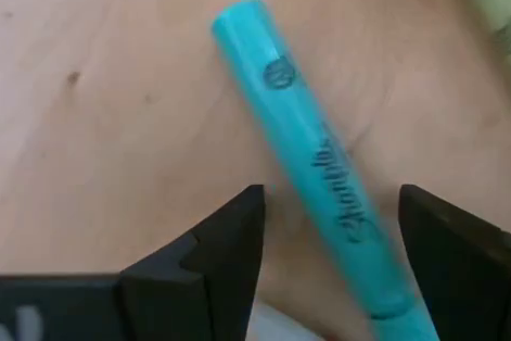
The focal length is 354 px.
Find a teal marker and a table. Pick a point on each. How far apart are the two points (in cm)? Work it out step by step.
Teal marker: pixel (320, 172), depth ≈ 9.4 cm
Table: pixel (77, 113), depth ≈ 11.1 cm
Difference in the image plane ≈ 7.8 cm
Depth difference = 11.1 - 9.4 = 1.7 cm
Straight-line distance = sqrt(difference in the image plane^2 + depth difference^2) = sqrt(7.8^2 + 1.7^2) = 8.0 cm
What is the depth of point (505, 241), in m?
0.07
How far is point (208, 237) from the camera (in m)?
0.07
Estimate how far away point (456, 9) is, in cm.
11.6
